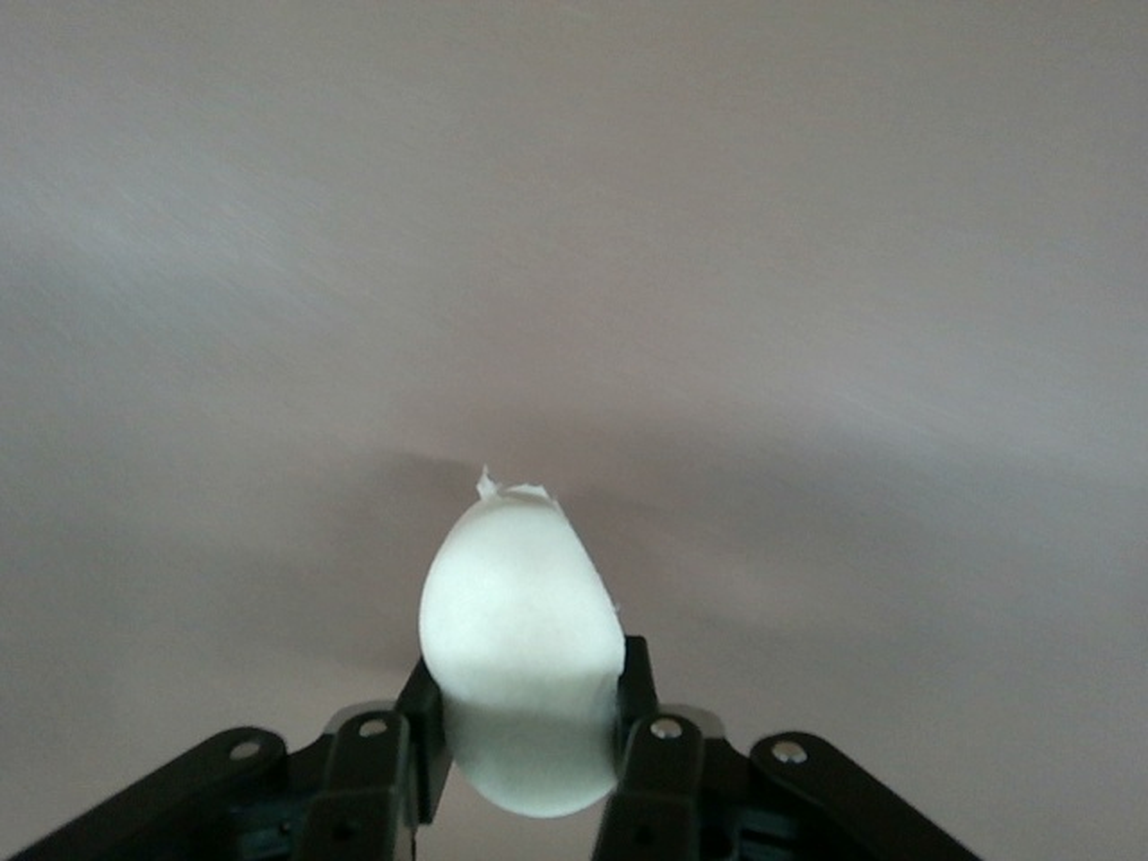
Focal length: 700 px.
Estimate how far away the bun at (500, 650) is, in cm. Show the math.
Real size ≈ 3.9 cm
Edges: (429, 672), (618, 616)
Size in the image = sqrt((618 - 429)^2 + (672 - 616)^2) = 197 px
Distance = focal length * real size / size in the image = 700 * 3.9 / 197 = 13.9 cm
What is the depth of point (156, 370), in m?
0.179
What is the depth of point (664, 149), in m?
0.185
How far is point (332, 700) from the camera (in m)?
0.191
